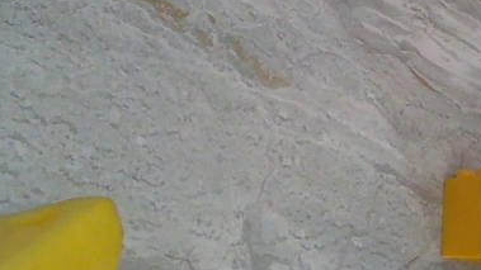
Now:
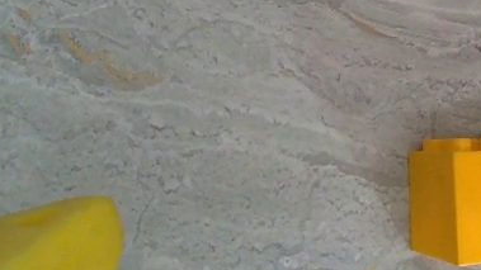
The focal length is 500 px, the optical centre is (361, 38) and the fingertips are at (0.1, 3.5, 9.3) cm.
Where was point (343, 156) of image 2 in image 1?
[400, 170]
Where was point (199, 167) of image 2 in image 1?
[306, 154]
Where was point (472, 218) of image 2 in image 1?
out of view
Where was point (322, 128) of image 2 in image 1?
[388, 146]
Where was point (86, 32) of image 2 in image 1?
[247, 40]
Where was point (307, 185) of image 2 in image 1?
[374, 186]
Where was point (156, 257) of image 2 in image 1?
[271, 213]
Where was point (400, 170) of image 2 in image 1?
[437, 191]
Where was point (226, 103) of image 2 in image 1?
[328, 112]
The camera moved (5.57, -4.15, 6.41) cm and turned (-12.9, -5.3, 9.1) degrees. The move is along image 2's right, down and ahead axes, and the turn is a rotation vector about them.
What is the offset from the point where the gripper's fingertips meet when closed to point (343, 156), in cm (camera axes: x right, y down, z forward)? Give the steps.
In image 1: (400, 170)
Lens distortion: small
With the camera's turn undone = (400, 170) rotated by (12.9, 5.3, -9.1) degrees = (456, 45)
Parallax in x = 456 − 343 = 113 px
Pixels from centre = 456 − 361 = 95 px
Depth = (focal length × move right − pixels from centre × move ahead) / parallax = (500 × 5.57 − 95 × 6.41) / 113 = (2785 − 608.95) / 113 = 2176.05 / 113 = 19.3 cm
Right of the camera = (x − centre x) × depth / focal length = (343 − 361) × 19.3 / 500 = -0.7 cm
Down from the camera = (y − centre y) × depth / focal length = (156 − 38) × 19.3 / 500 = 4.6 cm
Offset = (right, down, depth) − fingertips = (-0.7, 4.6, 19.3) − (0.1, 3.5, 9.3) = (-0.8, 1.1, 10.0) cm
Between the fingers? no
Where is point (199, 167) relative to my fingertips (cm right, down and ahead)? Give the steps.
In image 1: (306, 154)
Lens distortion: small
With the camera's turn undone = (306, 154) rotated by (12.9, 5.3, -9.1) degrees = (363, 43)
Parallax in x = 363 − 199 = 164 px
Pixels from centre = 363 − 361 = 2 px
Depth = (focal length × move right − pixels from centre × move ahead) / parallax = (500 × 5.57 − 2 × 6.41) / 164 = (2785 − 12.82) / 164 = 2772.18 / 164 = 16.9 cm
Right of the camera = (x − centre x) × depth / focal length = (199 − 361) × 16.9 / 500 = -5.5 cm
Down from the camera = (y − centre y) × depth / focal length = (167 − 38) × 16.9 / 500 = 4.4 cm
Offset = (right, down, depth) − fingertips = (-5.5, 4.4, 16.9) − (0.1, 3.5, 9.3) = (-5.6, 0.9, 7.6) cm
Between the fingers? no
